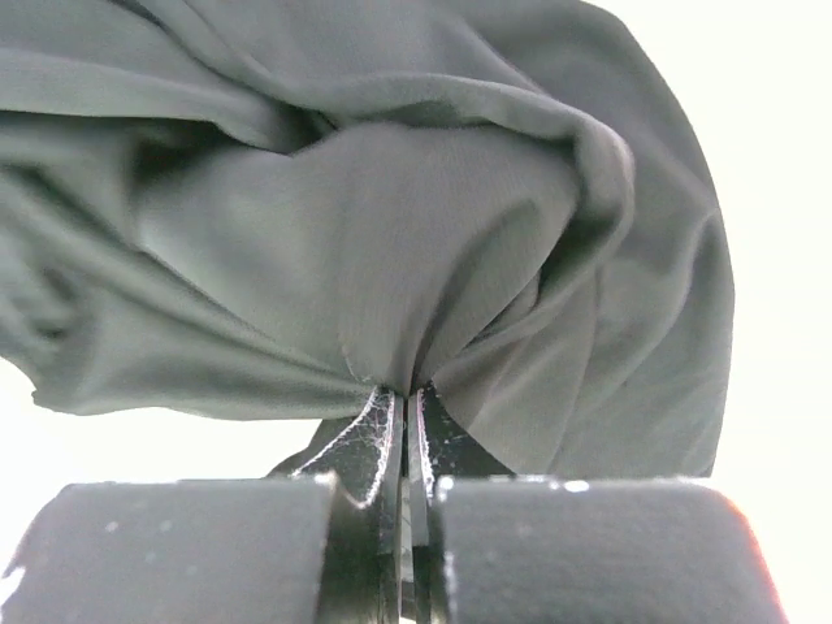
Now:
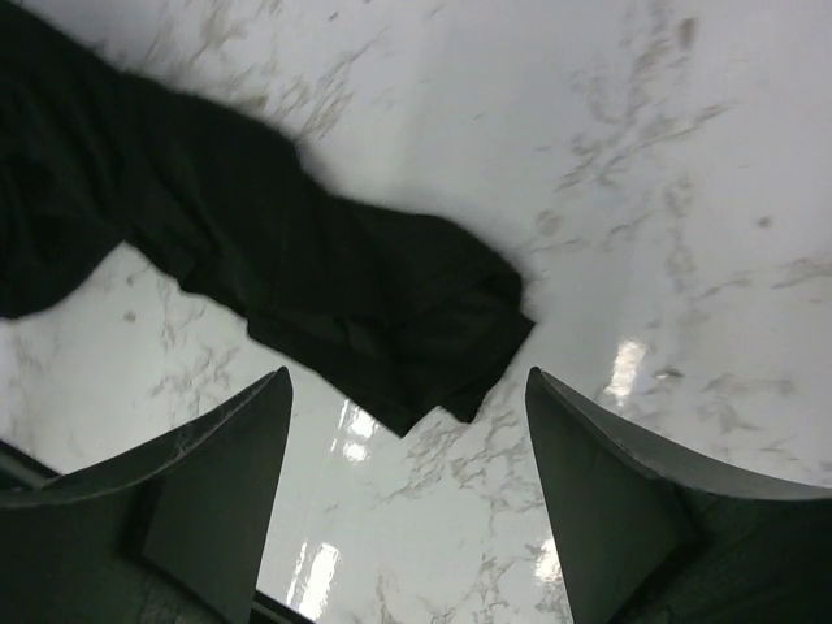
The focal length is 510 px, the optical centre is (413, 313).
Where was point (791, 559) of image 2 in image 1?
on the gripper
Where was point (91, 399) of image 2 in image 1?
out of view
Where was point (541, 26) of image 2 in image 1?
out of view
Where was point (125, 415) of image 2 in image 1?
out of view
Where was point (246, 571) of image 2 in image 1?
on the gripper
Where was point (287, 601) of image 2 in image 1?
out of view
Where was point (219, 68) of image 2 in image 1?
out of view
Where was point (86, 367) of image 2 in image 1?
out of view
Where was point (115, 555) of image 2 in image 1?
on the gripper
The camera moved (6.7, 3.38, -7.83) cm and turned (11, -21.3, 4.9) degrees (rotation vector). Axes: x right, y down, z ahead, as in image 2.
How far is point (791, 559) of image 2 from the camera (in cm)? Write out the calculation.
Same point in image 1: it moves with the camera, so can't triangulate
Estimated depth ≈ 5.0 cm
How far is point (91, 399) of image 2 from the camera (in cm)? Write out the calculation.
Same point in image 1: out of view, so can't triangulate
Estimated depth ≈ 36.8 cm
